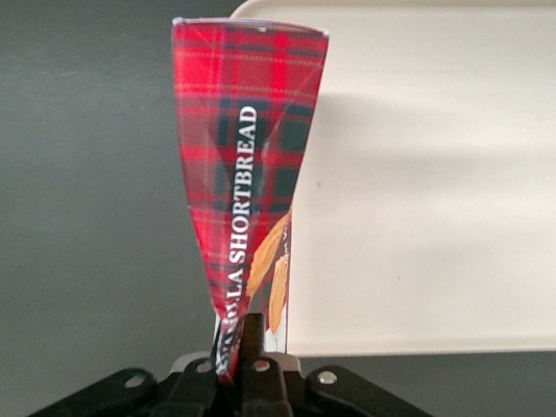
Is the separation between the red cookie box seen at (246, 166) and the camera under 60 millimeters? No
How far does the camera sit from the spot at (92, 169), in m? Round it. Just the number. 0.29
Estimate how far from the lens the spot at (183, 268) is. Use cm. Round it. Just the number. 31
